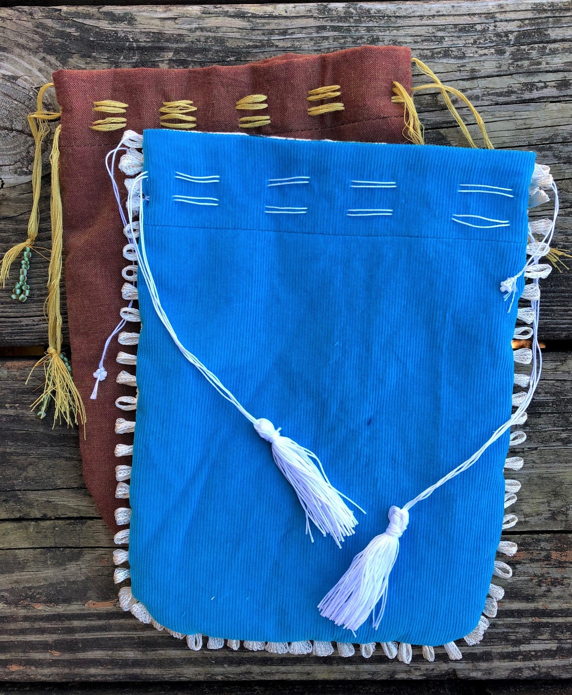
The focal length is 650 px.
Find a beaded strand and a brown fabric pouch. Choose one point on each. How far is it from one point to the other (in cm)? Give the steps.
Beaded strand: at (22, 281), depth ≈ 28.5 cm
Brown fabric pouch: at (213, 115), depth ≈ 26.7 cm
Offset across the image ≈ 10.8 cm
Depth offset = 28.5 − 26.7 = 1.8 cm
Total distance = √(offset across the image² + depth offset²) = √(10.8² + 1.8²) = 10.9 cm
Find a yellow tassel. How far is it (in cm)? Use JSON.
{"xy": [55, 355], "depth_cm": 27.9}
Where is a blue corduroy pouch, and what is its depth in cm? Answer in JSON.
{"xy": [337, 380], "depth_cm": 25.3}
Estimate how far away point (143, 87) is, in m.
0.265
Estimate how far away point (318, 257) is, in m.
0.252
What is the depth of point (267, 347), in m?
0.254
